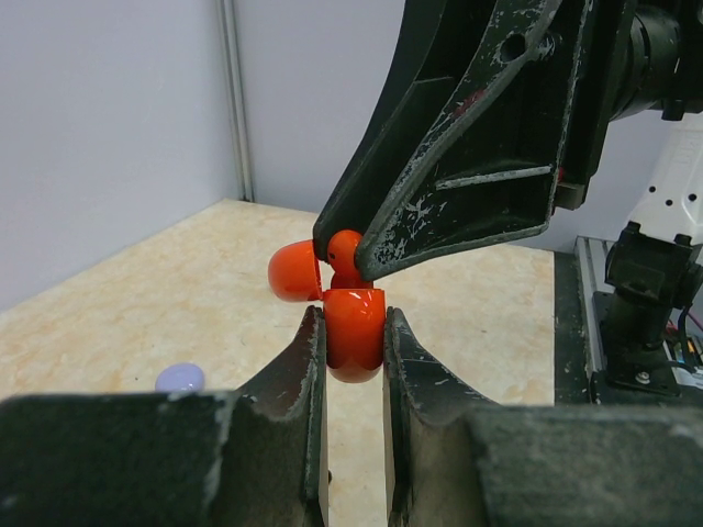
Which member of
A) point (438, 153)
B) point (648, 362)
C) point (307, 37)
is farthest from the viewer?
point (307, 37)

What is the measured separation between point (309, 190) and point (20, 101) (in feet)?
1.761

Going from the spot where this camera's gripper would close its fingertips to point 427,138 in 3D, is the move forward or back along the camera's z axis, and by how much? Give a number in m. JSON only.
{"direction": "back", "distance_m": 0.020}

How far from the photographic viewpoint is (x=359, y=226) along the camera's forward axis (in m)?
0.144

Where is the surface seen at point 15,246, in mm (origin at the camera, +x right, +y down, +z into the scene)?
(-472, -25, 586)

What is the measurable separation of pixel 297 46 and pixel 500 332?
2.177 ft

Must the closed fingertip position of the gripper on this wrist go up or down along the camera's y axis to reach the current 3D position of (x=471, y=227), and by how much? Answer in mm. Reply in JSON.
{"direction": "up", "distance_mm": 32}

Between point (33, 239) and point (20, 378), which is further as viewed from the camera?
point (33, 239)

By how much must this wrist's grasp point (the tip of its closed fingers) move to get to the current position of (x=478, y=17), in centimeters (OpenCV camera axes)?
(4.2, -10.7, 0.1)

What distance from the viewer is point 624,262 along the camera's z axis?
1.541 ft

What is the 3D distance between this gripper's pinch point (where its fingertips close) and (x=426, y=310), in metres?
0.459

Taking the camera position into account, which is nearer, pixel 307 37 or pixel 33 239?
pixel 33 239

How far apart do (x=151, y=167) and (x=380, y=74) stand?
456mm

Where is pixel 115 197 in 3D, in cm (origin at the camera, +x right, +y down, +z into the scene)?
(-40.6, -11.3, 71.7)

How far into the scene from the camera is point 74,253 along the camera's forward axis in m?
0.668

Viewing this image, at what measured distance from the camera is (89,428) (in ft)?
0.108

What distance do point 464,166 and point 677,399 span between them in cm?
45.9

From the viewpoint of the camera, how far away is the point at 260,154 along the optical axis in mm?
983

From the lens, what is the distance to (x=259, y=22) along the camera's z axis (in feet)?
2.776

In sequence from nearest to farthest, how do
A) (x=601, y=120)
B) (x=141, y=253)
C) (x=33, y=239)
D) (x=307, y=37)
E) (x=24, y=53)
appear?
(x=601, y=120) → (x=24, y=53) → (x=33, y=239) → (x=141, y=253) → (x=307, y=37)

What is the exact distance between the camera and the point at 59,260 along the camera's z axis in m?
0.647

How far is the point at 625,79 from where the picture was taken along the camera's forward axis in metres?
0.174

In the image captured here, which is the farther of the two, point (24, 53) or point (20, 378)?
point (24, 53)

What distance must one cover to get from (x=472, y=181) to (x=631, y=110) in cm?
11.6

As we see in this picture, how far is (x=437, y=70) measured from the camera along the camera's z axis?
5.85 inches

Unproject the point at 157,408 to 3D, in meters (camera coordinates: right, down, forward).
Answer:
(-0.016, 0.012, 0.034)

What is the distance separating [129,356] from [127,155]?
38.2 cm
